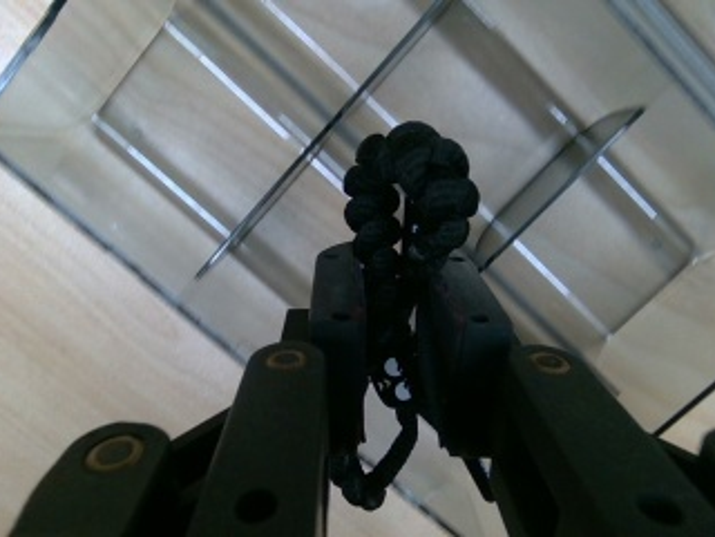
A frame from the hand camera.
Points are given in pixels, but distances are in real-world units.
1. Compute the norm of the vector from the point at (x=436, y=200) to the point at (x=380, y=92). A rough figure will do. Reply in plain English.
My estimate is 3 in.
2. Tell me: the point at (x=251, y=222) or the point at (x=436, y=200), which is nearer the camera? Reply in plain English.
The point at (x=436, y=200) is nearer the lens.
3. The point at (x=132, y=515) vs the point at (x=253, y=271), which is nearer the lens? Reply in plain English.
The point at (x=132, y=515) sits closer.
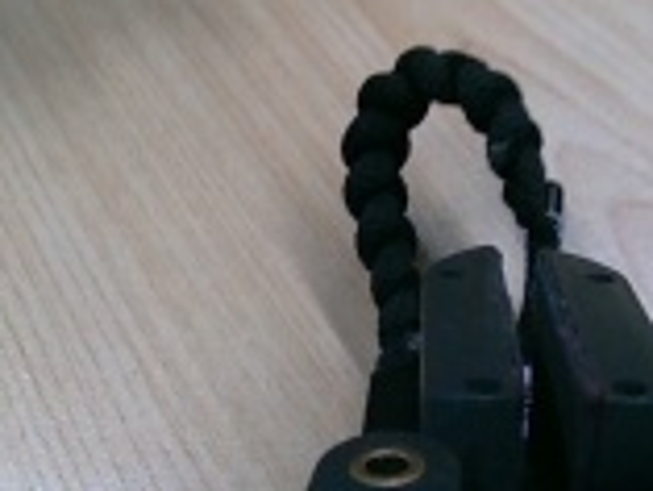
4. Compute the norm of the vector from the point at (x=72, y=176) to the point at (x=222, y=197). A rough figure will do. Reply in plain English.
My estimate is 1 in.
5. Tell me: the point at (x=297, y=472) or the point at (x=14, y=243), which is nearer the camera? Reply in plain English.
The point at (x=297, y=472) is nearer the lens.
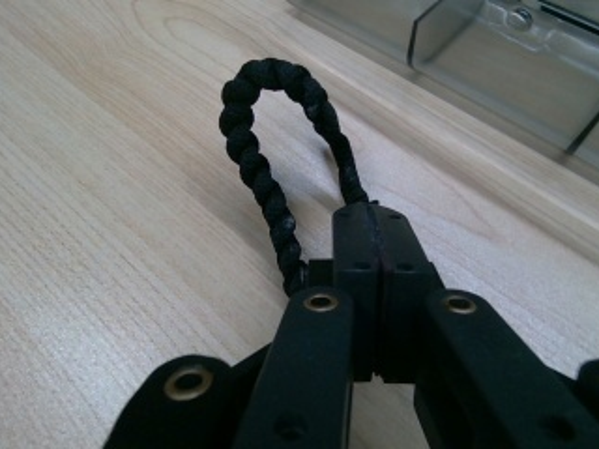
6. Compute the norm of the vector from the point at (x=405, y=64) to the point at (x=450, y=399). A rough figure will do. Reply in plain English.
My estimate is 5 in.
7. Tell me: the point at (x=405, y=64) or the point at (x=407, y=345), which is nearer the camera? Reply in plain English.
The point at (x=407, y=345) is nearer the lens.
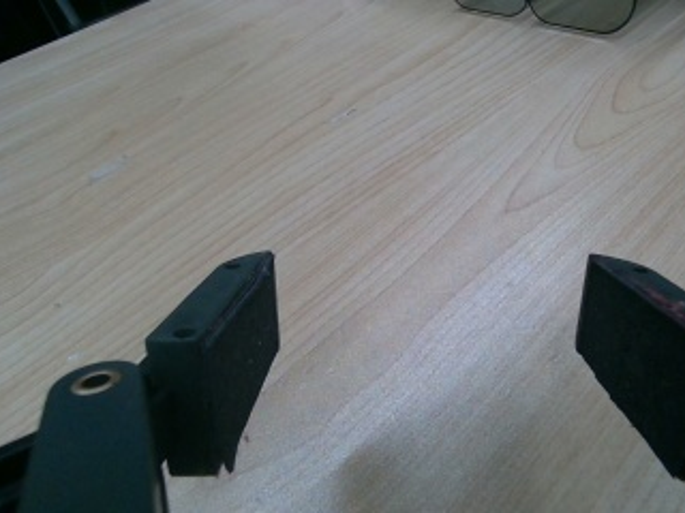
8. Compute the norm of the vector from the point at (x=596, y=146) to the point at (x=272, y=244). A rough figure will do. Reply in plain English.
My estimate is 5 in.
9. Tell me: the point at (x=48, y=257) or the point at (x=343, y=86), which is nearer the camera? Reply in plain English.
The point at (x=48, y=257) is nearer the lens.
